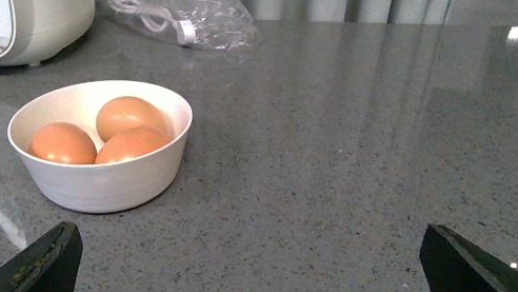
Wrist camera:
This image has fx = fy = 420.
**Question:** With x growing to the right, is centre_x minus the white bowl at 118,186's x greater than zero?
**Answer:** yes

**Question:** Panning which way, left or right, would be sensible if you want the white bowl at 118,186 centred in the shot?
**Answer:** left

